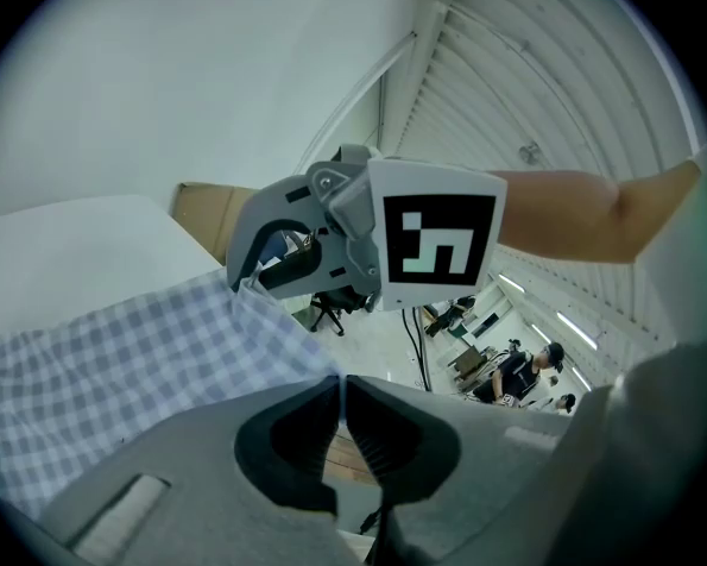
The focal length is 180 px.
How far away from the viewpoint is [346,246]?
129 mm

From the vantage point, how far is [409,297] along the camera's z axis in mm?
121

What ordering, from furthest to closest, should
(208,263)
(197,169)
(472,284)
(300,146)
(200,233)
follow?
1. (300,146)
2. (200,233)
3. (197,169)
4. (208,263)
5. (472,284)

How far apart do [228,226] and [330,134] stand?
0.974 metres

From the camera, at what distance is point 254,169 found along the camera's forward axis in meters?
0.780

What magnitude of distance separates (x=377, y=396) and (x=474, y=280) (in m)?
0.094

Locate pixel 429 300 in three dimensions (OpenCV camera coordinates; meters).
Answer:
(0.052, 0.012, 0.119)

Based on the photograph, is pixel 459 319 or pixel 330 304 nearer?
pixel 330 304

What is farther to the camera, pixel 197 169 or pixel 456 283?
pixel 197 169

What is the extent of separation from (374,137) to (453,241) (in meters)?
3.682

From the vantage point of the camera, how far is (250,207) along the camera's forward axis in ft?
0.368

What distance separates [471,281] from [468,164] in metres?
3.375

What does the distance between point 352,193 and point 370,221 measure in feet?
0.063

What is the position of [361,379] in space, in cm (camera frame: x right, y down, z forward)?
(0.4, 4.6, 7.9)

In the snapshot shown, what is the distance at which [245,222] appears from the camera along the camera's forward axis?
0.116m

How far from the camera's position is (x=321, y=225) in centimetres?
12.3

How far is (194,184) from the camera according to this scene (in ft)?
1.630

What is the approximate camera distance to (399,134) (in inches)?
102.73

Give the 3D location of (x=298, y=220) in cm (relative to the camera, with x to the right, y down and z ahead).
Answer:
(-3.8, -4.4, 12.0)

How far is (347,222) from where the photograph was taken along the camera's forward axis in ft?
0.333

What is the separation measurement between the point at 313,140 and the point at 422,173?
1393 millimetres

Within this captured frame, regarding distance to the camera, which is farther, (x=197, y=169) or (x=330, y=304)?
(x=330, y=304)

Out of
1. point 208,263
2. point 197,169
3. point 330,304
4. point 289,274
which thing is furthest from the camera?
point 330,304
